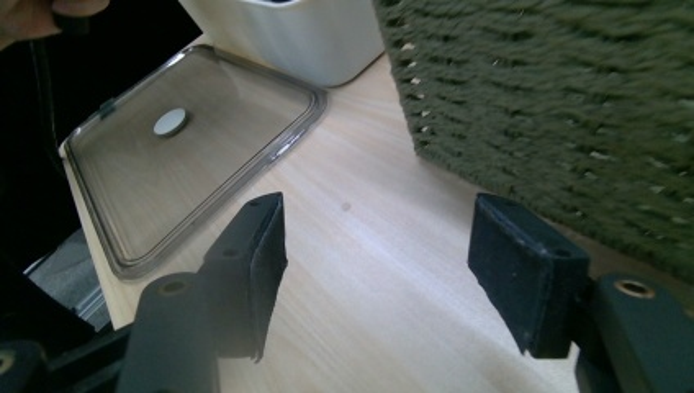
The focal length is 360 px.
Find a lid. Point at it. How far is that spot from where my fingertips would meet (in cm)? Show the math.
Where the fingertips would meet: at (374, 222), depth ≈ 11.2 cm
Lid: at (180, 154), depth ≈ 31.2 cm
Ahead = object depth - fingertip depth = 31.2 - 11.2 = 20.0 cm
Right of the fingertips ≈ -15.4 cm
Down from the fingertips ≈ -4.5 cm
Distance = √(ahead² + right² + down²) = √(20.0² + (-15.4)² + (-4.5)²) = 25.6 cm
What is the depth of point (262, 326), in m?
0.078
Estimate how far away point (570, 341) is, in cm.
7.2
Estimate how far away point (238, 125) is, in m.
0.308
